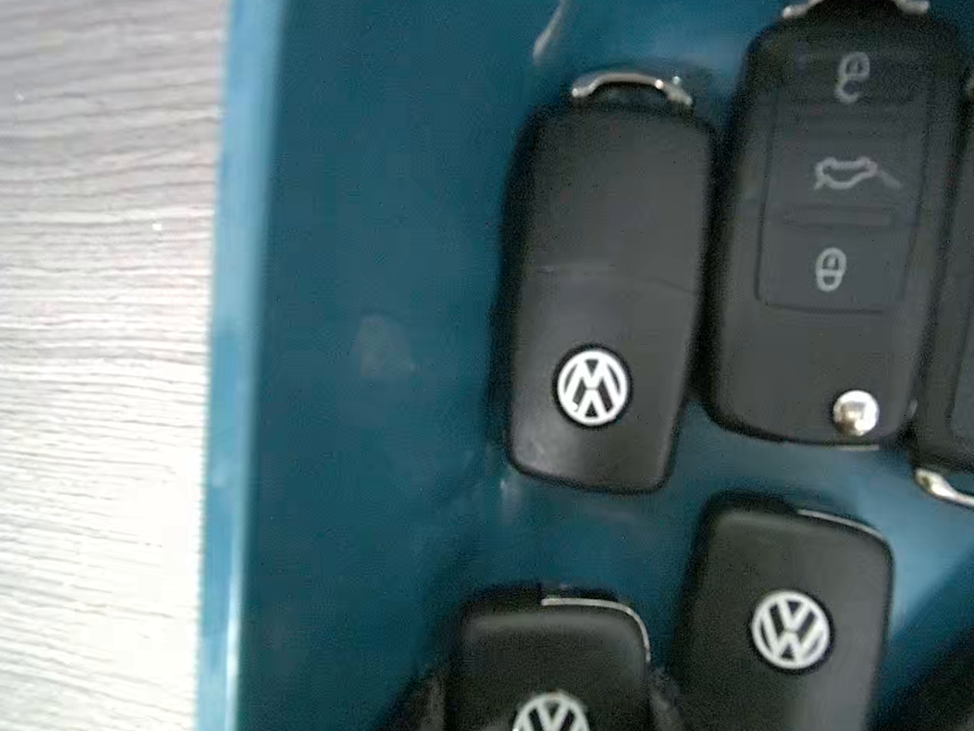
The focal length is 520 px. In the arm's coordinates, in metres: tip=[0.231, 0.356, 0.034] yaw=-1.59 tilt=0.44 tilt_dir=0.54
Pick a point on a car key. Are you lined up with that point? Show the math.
Car key: at (547, 657)
Where the gripper would land: (566, 696)
Error right in the picture ≈ 0.001 m
Error up in the picture ≈ 0.015 m
Picture right, in the arm's axes = (cos(yaw), sin(yaw)) = (cos(-1.59), sin(-1.59)) = (-0.019, -1.000)
Picture up, in the arm's axes = (-sin(yaw), cos(yaw)) = (1.000, -0.019)
Move = error right * picture right + error up * picture up = 0.001 * (-0.019, -1.000) + 0.015 * (1.000, -0.019) = (0.015, -0.001) m
New position = tip + move = (0.231, 0.356) + (0.015, -0.001) = (0.246, 0.355) m
Length of the move = sqrt(0.015^2 + (-0.001)^2) = 0.015 m
Lined up (within 0.02 m)? 0.015 < 0.02, so yes
